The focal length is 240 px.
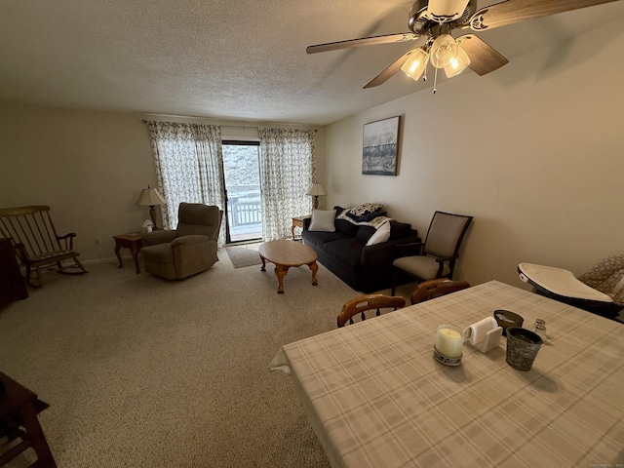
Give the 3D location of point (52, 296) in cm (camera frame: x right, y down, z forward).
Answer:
(-312, 76, 294)

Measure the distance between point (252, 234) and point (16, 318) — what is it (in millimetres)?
3533

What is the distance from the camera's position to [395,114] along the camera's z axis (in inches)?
135

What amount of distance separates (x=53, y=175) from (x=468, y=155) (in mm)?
5557

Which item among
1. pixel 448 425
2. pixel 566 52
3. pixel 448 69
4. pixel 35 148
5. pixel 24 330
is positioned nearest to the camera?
pixel 448 425

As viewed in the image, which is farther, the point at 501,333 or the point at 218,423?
the point at 218,423

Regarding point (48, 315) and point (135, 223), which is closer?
point (48, 315)

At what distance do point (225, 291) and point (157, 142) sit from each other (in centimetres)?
281

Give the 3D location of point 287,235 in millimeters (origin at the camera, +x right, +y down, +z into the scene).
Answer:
(-549, 32, 5398)

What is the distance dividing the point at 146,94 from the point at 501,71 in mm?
3803

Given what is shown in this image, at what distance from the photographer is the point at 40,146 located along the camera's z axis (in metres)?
3.45

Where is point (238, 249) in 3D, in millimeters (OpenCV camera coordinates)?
(-1438, 295, 4777)

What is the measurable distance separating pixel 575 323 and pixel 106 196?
5.41 metres

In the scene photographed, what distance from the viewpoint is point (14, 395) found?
3.64 ft

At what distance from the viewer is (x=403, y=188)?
11.5 feet

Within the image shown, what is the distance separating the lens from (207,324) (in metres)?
2.42

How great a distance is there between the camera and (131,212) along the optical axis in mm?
4145

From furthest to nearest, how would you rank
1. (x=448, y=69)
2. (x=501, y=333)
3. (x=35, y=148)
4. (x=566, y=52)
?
(x=35, y=148), (x=566, y=52), (x=448, y=69), (x=501, y=333)

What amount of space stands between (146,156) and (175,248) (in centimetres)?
195

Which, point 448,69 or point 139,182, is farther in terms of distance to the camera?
point 139,182

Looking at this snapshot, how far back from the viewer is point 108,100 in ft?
10.4

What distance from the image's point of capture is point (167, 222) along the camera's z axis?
170 inches

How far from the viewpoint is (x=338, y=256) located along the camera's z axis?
3.29 metres
